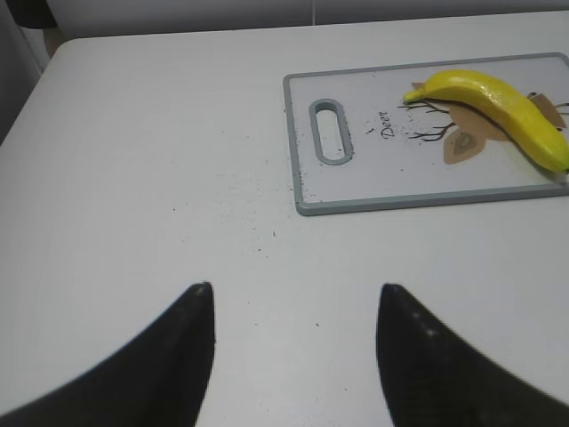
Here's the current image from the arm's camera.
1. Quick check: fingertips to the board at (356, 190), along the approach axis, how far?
305 millimeters.
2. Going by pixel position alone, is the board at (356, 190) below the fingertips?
No.
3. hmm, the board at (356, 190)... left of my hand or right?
Right.
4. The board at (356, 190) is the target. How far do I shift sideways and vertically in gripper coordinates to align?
Right by 64 millimeters / down by 68 millimeters.
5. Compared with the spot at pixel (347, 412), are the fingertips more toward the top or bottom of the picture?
Top.
